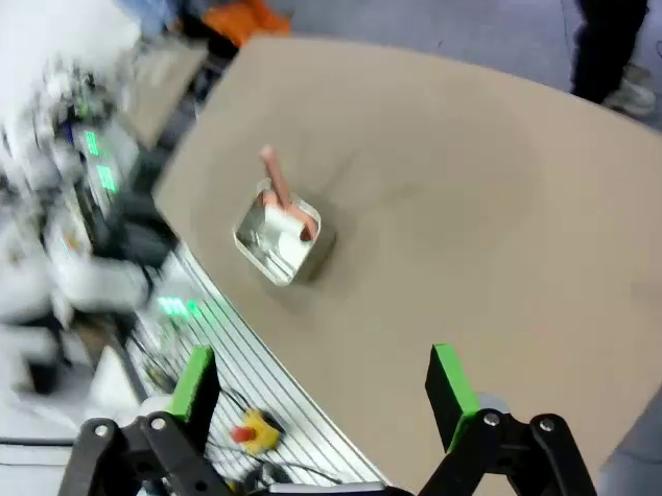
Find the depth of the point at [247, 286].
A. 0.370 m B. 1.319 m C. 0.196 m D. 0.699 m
D. 0.699 m
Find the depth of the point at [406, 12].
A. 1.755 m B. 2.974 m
A. 1.755 m
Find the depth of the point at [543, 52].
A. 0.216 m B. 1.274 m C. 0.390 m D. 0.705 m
B. 1.274 m
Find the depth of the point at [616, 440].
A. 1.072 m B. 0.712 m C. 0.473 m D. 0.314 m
D. 0.314 m
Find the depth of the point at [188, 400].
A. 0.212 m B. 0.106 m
B. 0.106 m
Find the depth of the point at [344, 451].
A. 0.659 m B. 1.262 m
A. 0.659 m
